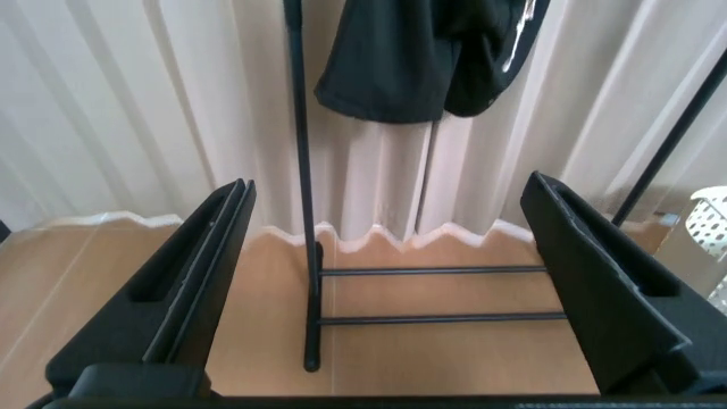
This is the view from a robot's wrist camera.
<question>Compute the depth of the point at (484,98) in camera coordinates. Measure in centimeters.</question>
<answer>71.7cm</answer>
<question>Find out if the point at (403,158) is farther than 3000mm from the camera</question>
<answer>nope</answer>
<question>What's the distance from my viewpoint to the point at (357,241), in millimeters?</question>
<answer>1259mm</answer>
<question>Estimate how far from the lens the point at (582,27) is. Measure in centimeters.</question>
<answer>88.8cm</answer>
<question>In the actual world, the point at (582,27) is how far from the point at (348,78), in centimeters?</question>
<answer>73.9cm</answer>
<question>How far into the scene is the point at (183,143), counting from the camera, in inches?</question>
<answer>42.2in</answer>
